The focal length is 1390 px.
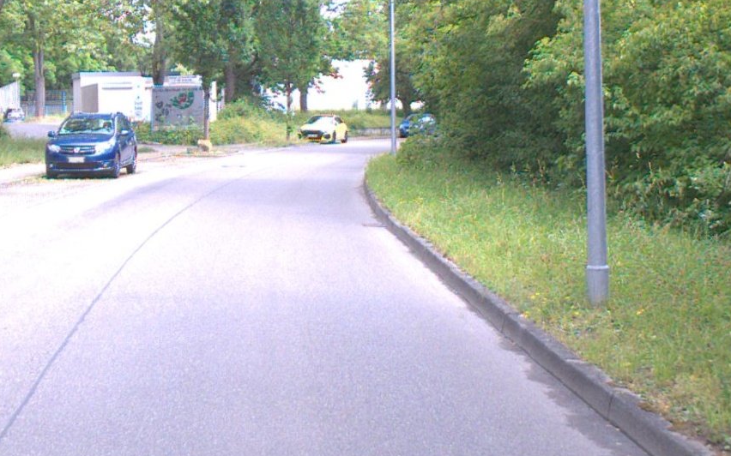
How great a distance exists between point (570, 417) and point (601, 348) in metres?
1.03

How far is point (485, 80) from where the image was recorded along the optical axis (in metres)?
29.8

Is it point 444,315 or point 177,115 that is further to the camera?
point 177,115

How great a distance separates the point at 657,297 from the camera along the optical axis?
9987 millimetres

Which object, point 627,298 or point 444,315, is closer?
point 627,298

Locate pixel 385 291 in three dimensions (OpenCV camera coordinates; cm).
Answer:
(18, 55, 1284)

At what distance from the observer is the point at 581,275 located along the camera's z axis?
11617 millimetres

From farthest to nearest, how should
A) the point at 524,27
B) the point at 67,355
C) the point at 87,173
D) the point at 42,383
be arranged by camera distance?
the point at 87,173
the point at 524,27
the point at 67,355
the point at 42,383

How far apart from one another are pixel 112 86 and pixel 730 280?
67.4 metres

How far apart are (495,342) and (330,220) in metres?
11.4

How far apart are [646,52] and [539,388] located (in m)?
7.51

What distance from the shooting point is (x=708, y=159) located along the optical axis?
1476 centimetres

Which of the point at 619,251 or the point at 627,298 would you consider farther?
the point at 619,251

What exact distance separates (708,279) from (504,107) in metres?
20.4

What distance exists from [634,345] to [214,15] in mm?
42588

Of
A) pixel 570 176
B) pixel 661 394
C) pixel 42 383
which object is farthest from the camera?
pixel 570 176

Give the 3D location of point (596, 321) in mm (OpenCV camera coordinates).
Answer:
(1574, 606, 9739)

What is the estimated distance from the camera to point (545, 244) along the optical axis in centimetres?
1335

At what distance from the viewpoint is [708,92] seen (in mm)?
14557

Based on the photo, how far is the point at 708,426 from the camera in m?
6.65

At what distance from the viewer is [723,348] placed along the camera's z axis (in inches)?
334

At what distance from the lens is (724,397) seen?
7.10 m

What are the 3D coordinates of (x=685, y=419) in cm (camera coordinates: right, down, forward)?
(154, 87, 693)
